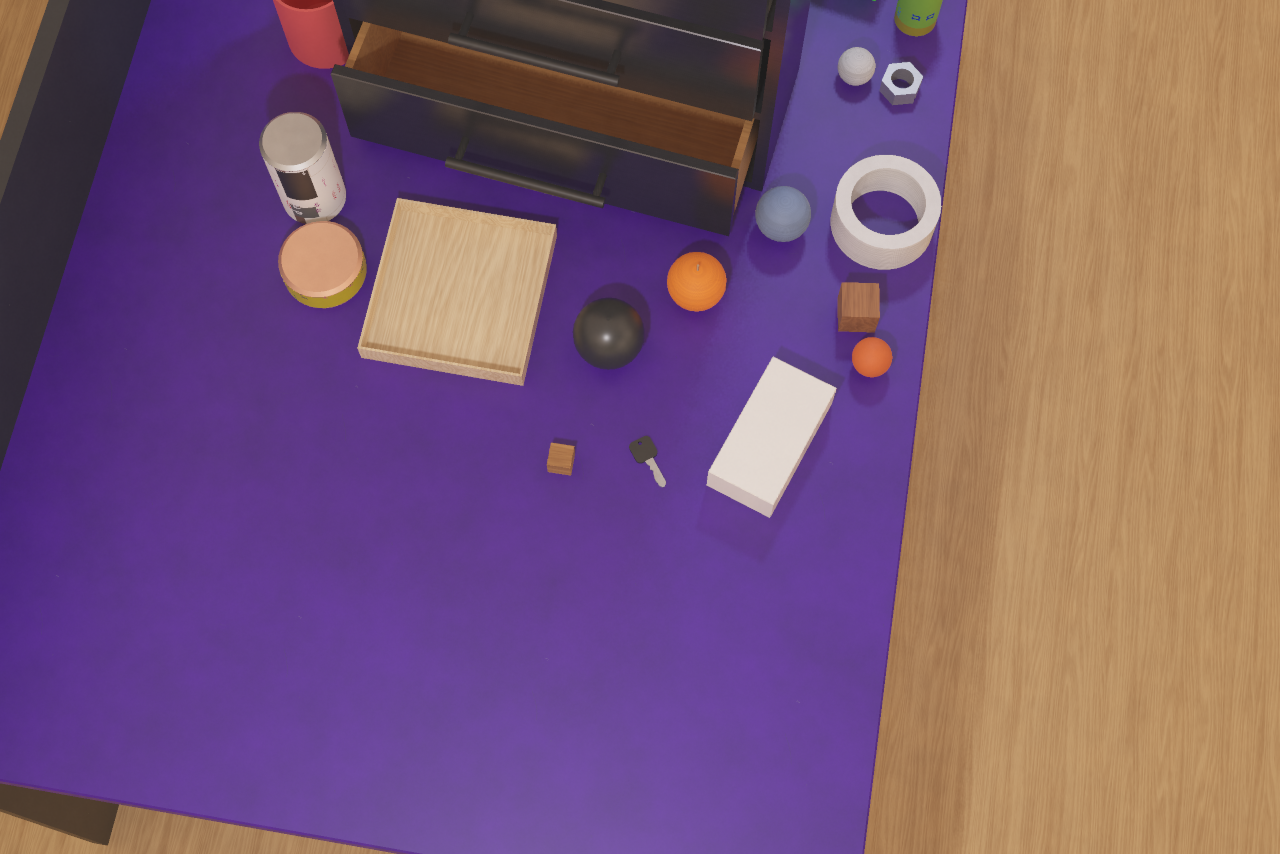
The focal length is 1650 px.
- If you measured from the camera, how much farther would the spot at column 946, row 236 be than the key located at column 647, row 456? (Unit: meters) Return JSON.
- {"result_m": 0.78}
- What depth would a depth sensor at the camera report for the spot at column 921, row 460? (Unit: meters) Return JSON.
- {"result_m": 2.28}
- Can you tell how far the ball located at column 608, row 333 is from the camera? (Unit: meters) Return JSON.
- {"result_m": 1.59}
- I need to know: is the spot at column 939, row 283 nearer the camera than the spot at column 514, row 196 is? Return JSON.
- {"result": false}
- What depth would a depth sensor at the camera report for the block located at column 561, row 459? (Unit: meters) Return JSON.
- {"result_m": 1.60}
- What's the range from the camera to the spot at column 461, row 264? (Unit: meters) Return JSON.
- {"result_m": 1.69}
